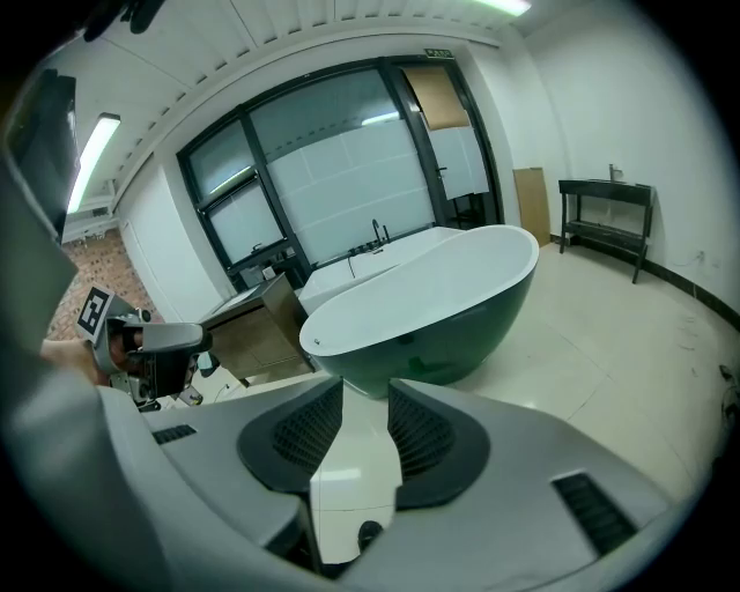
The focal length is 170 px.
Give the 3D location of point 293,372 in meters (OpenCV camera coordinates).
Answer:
(-0.616, 0.641, 1.283)

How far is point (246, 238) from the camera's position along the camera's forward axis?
1.564 meters

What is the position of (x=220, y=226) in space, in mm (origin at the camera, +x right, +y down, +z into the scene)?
(-1592, -732, 1461)

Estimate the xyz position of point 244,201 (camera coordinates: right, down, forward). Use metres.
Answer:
(-1.246, -0.928, 1.408)

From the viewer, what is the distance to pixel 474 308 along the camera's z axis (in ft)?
1.658

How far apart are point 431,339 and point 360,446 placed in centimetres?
64.0

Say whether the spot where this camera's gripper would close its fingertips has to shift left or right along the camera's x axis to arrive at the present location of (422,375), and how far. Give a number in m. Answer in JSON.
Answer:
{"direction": "right", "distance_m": 0.240}

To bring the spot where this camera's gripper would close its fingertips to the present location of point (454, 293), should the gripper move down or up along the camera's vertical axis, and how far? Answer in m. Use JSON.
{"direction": "up", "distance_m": 0.060}

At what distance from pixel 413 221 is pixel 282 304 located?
1487 millimetres

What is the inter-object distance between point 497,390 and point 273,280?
1.533 meters

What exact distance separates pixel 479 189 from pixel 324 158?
1697mm

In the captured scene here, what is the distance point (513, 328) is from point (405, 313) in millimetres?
733

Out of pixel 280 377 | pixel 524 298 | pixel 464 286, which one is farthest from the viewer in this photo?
pixel 280 377

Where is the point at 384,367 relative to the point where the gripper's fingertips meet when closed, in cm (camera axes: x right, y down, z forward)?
(6.8, 23.1, 54.0)

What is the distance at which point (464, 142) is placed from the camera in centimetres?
137.7

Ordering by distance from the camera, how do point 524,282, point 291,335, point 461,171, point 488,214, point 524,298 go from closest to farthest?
point 524,282 < point 524,298 < point 291,335 < point 461,171 < point 488,214

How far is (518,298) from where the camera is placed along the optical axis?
20.47 inches

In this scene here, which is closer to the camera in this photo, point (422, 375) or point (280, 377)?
point (422, 375)

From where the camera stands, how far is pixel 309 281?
146.7 cm

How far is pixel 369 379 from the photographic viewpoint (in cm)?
70.3

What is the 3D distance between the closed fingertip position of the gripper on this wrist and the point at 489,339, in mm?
709

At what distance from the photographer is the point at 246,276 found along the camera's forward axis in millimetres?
1748

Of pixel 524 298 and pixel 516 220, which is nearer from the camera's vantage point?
pixel 524 298

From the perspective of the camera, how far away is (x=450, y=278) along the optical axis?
106.3cm

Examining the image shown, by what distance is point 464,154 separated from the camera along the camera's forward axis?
4.706ft

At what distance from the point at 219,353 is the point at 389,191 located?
2071 mm
